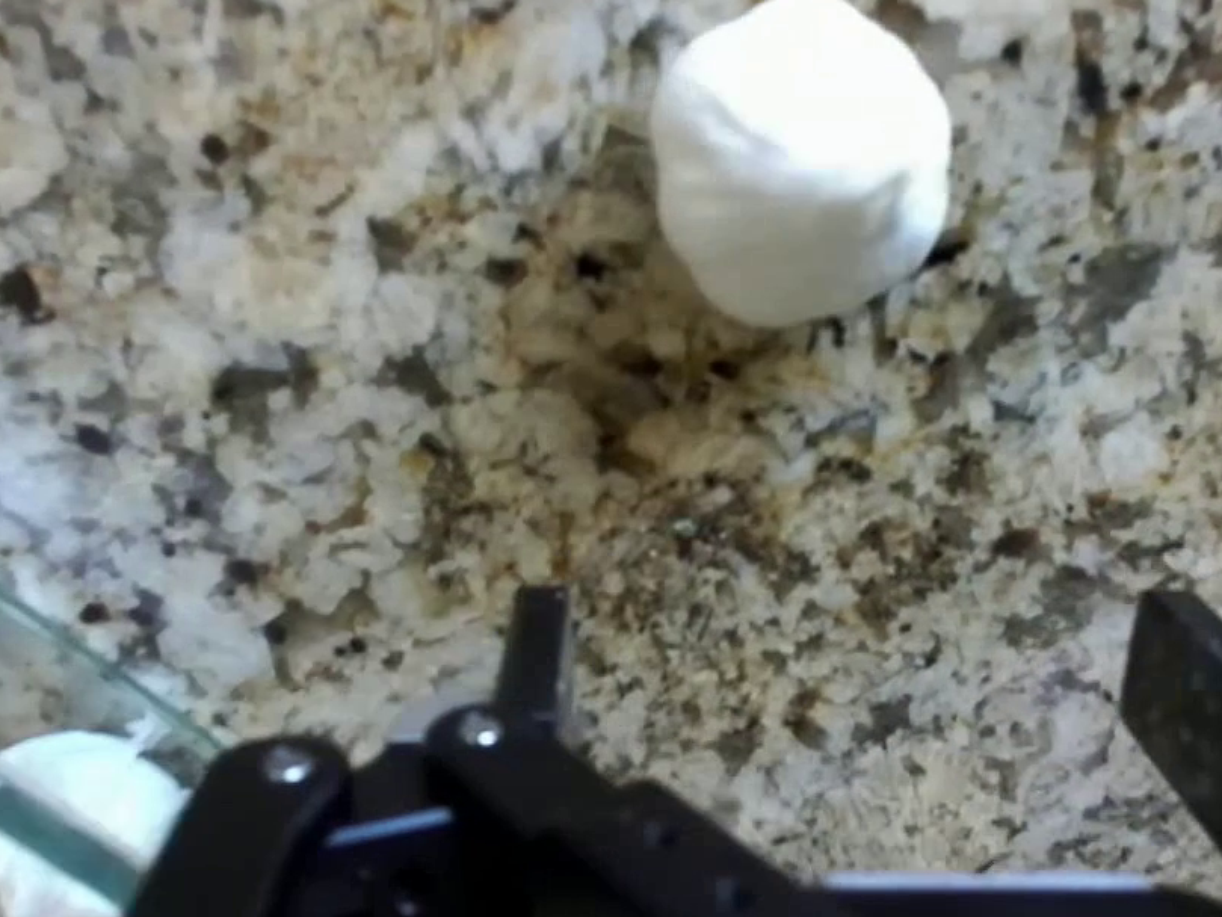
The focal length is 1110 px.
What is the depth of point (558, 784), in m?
0.10
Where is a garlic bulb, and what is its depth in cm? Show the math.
Location: (801, 126)
Edge pixels: (665, 230), (935, 87)
Size in pixels = sqrt((935 - 665)^2 + (230 - 87)^2) = 306 px
Actual size ≈ 4.5 cm
Distance = focal length * actual size / size in pixels = 1110 * 4.5 / 306 = 16.3 cm
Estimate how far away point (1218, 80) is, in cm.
18.7
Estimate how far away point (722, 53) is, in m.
0.16
